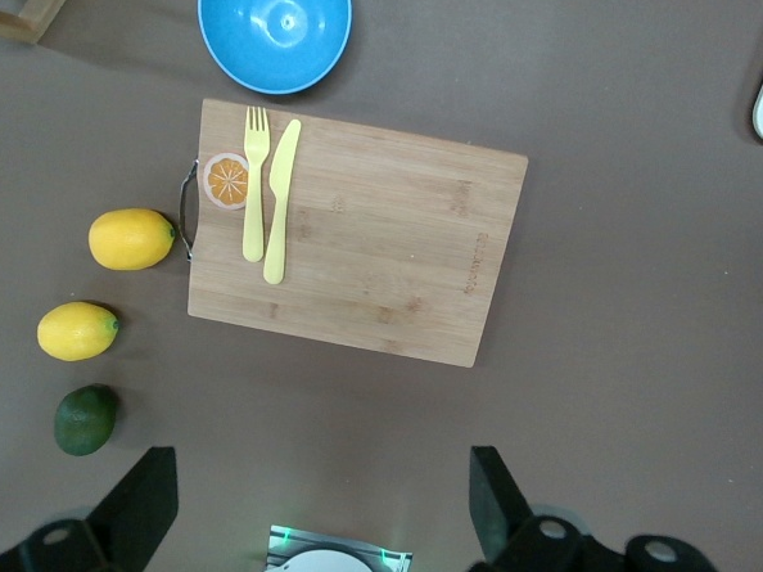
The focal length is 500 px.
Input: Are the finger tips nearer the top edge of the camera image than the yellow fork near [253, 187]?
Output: No
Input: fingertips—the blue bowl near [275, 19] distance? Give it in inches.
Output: 17.0 inches
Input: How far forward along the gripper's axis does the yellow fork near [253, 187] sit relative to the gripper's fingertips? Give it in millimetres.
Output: 355 millimetres
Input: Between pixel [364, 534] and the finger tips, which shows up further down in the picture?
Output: Pixel [364, 534]
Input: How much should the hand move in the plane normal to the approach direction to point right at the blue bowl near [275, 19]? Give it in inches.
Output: Left: 2.6 inches, up: 10.6 inches
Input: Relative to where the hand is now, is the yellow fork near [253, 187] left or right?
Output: Left
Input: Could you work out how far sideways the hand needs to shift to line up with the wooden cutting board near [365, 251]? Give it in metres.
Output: Right: 0.020 metres
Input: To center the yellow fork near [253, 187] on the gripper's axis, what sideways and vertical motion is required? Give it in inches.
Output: Left: 3.7 inches, up: 4.5 inches
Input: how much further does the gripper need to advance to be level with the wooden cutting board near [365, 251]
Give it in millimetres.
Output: 370 millimetres
